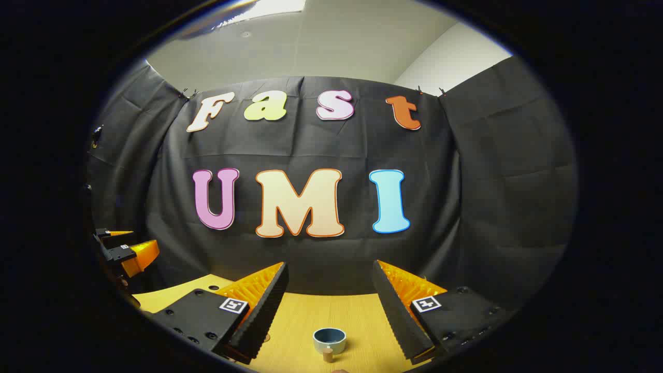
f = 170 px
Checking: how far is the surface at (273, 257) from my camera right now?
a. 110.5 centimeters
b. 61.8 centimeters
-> b. 61.8 centimeters
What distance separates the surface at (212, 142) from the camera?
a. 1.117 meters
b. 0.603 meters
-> b. 0.603 meters
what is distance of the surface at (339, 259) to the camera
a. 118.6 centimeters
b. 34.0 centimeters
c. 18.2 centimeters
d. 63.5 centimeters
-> d. 63.5 centimeters
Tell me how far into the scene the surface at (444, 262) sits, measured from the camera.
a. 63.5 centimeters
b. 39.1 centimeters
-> a. 63.5 centimeters
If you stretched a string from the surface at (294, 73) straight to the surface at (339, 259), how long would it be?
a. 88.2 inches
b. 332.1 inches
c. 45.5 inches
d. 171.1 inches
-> a. 88.2 inches
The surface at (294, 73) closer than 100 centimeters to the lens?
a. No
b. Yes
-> a. No
